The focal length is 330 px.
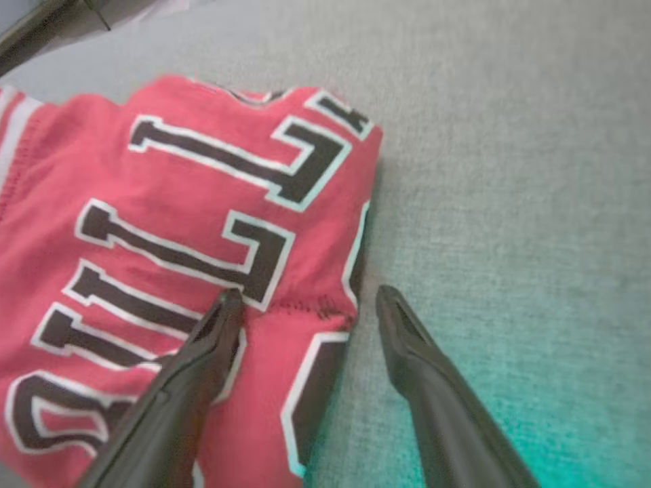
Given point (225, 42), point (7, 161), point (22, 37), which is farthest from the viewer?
point (22, 37)

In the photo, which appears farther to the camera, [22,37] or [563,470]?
[22,37]

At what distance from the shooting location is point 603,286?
0.304ft

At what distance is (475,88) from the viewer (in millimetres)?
143

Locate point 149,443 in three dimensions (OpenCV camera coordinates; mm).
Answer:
(-32, 36, 55)

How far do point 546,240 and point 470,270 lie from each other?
24mm

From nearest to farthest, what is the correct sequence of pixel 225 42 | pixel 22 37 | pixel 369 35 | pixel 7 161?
1. pixel 7 161
2. pixel 369 35
3. pixel 225 42
4. pixel 22 37

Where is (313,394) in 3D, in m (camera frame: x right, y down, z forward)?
(-0.003, 0.040, 0.086)

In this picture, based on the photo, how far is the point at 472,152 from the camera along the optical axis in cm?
12.5

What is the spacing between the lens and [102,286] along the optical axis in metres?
0.092

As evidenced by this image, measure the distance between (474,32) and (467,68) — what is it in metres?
0.030

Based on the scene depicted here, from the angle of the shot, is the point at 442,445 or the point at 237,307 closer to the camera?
the point at 442,445

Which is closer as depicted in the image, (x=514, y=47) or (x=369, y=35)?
(x=514, y=47)

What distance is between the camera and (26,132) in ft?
0.392

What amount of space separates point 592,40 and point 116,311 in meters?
0.207

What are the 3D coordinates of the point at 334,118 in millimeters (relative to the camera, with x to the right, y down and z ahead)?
(3, -38, 105)

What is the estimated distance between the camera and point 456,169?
0.402 feet

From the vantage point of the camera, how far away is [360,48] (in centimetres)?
18.0

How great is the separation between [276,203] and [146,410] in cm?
6.1

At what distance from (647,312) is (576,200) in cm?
3.7

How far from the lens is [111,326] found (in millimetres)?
88

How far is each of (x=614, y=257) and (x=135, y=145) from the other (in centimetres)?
14.1

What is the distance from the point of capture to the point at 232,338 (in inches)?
3.47
